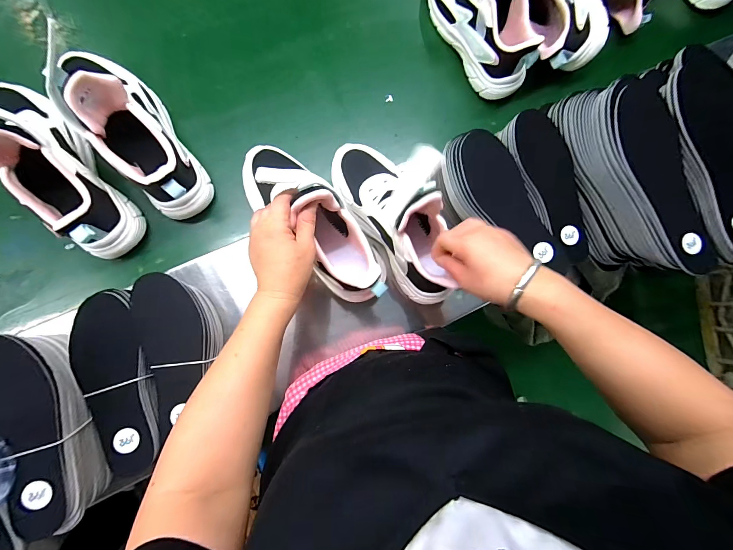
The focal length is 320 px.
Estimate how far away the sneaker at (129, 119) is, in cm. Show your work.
Opposite edges: (47, 35), (212, 201)
True size across the line of sight ≈ 28.6 cm
Size in pixels = √((212 − 47)² + (201 − 35)²) = 234 px
Distance = focal length × true size / size in pixels = 320 × 28.6 / 234 = 39.1 cm
